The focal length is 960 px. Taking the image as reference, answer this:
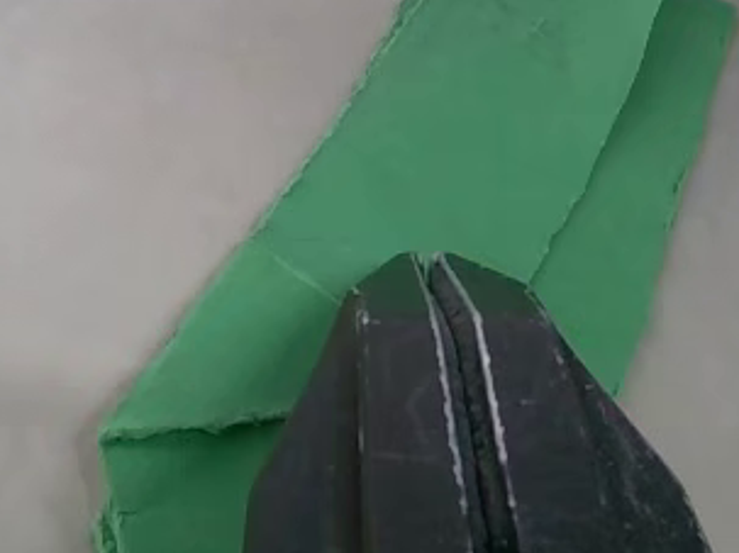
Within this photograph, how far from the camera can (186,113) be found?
111 millimetres

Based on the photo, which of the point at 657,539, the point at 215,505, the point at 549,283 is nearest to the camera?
the point at 657,539

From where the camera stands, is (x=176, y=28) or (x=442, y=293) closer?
(x=442, y=293)

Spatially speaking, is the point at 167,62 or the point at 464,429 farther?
the point at 167,62

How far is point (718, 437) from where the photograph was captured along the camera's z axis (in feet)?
0.331

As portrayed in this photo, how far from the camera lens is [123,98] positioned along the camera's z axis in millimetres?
111

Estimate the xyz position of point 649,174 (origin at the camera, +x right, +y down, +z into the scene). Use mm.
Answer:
(34, -12, 116)

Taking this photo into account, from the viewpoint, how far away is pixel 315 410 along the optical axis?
0.073m

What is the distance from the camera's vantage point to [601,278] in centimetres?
10.8

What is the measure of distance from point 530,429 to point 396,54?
66mm

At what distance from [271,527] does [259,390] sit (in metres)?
0.029

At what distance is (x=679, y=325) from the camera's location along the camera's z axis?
0.108m

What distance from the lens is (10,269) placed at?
98 mm

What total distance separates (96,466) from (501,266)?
47mm

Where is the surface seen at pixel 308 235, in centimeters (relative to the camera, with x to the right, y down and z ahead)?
(-0.7, -0.5, 10.4)

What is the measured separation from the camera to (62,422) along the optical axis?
91mm

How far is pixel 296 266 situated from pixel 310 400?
0.093 feet

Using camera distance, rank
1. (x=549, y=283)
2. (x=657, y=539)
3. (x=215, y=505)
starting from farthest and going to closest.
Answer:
1. (x=549, y=283)
2. (x=215, y=505)
3. (x=657, y=539)

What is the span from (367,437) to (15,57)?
7.2 cm

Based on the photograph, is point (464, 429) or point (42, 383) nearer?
point (464, 429)

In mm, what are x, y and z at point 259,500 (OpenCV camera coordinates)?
(-8, 15, 67)

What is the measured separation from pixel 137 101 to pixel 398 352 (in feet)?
0.177

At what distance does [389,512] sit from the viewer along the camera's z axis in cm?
6.1
